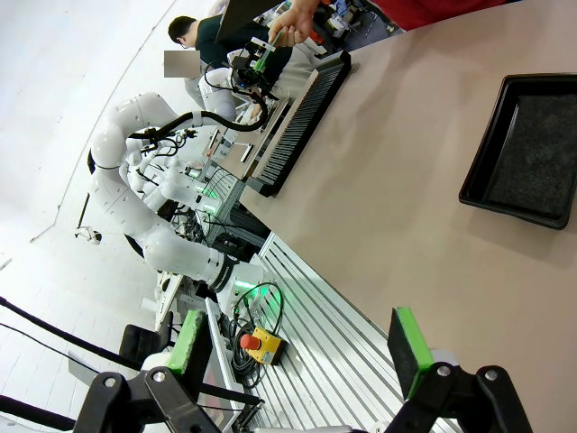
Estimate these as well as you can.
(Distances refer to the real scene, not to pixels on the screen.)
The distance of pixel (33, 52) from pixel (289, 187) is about 5.41 metres.
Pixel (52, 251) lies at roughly 3.86 metres from the camera.
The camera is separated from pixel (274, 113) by 2.03 metres.
